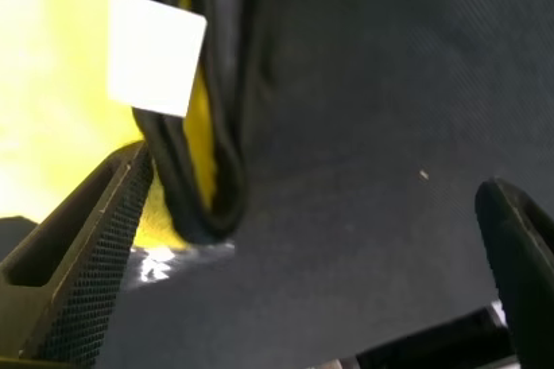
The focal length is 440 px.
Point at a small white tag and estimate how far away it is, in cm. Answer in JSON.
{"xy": [157, 31], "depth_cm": 13.8}
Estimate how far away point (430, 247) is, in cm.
24.5
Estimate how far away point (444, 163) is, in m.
0.213
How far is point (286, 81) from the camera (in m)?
0.166
